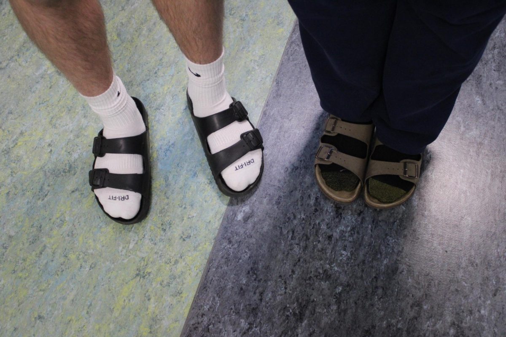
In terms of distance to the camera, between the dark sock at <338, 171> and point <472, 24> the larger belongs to the dark sock at <338, 171>.
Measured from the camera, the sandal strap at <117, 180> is 0.866 m away.
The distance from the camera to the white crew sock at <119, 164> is 0.879 m.
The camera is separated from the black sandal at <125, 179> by 0.868 m.
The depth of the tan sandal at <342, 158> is 0.846 m.
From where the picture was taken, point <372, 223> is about 0.860 m away.
